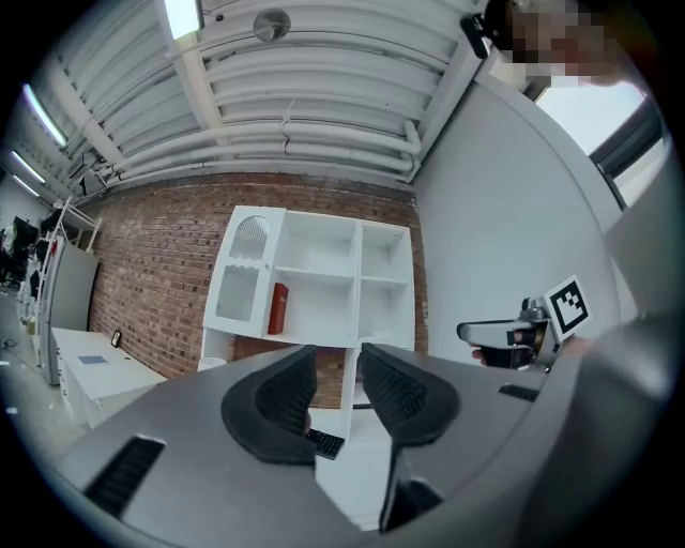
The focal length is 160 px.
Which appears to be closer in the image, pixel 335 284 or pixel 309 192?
pixel 335 284

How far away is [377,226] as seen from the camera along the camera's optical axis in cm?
86.7

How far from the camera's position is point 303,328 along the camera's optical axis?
88.8cm

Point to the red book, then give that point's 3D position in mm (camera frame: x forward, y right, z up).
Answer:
[279,309], at (774, -312, -195)

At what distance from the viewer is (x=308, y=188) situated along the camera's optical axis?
1.24 metres

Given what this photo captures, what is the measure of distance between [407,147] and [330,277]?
106.3 centimetres

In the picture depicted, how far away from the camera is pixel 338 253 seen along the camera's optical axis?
102.9cm

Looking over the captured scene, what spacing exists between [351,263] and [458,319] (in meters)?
0.73

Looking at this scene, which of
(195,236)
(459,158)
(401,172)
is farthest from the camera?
(401,172)

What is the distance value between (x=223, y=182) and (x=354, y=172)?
3.979 ft

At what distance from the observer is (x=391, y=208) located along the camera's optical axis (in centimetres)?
130.6

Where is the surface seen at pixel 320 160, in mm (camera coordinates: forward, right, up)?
(1160, -173, 908)

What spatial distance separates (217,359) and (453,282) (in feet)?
4.37

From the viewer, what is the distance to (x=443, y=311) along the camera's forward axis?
0.96 meters

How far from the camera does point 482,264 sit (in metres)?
0.71

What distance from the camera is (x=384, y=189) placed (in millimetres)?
1361

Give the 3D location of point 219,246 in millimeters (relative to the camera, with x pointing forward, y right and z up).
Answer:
(1008, -887, 179)

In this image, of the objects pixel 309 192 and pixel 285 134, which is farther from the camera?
pixel 309 192
